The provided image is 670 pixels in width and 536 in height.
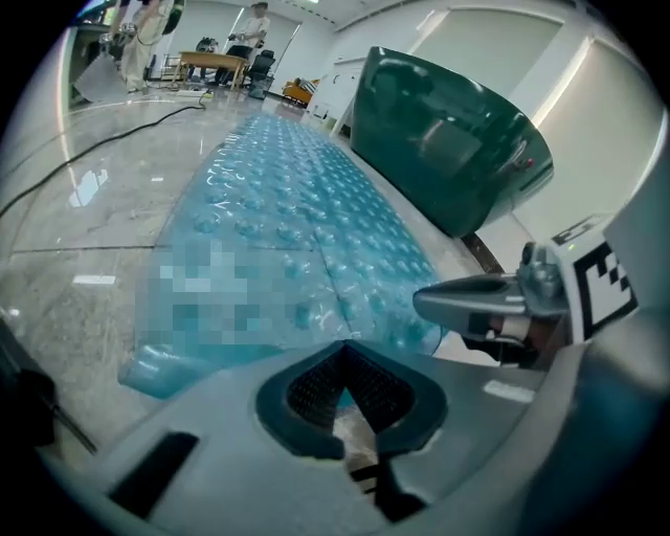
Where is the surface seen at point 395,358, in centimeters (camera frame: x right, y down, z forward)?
(3.0, 5.1, 7.6)

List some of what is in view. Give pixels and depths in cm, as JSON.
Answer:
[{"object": "mat", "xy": [303, 230], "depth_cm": 17.0}]

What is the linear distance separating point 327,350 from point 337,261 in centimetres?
9.4

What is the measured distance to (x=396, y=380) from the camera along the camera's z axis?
59 millimetres

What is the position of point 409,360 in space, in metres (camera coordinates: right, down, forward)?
(0.037, 0.050, 0.071)

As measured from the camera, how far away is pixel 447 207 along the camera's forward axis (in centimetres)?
53.7

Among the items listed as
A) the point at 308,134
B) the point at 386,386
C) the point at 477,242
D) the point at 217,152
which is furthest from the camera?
the point at 477,242

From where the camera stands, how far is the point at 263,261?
5.30 inches

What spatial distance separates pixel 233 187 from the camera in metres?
0.159

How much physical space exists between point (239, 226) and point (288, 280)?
75 millimetres

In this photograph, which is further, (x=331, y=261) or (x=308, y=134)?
(x=308, y=134)

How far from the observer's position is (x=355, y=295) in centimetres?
15.4

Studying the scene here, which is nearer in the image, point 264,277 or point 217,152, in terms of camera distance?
point 264,277

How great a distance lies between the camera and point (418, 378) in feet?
0.180

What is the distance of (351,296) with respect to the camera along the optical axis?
0.151 m

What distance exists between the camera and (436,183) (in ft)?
1.718

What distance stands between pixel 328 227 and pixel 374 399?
0.584ft

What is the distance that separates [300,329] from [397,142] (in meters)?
0.794
